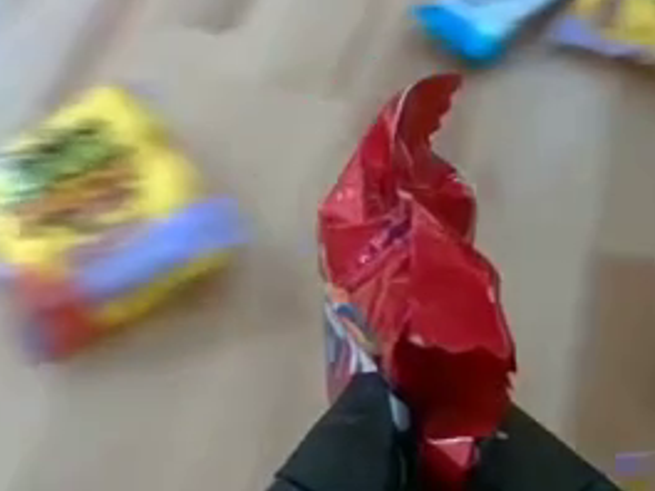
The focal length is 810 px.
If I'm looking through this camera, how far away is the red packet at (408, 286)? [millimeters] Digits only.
93
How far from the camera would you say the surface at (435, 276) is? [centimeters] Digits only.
9.4
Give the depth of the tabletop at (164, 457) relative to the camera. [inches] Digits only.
8.1
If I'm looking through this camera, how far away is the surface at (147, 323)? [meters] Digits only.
0.229
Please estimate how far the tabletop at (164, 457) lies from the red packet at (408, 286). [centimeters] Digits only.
13.4
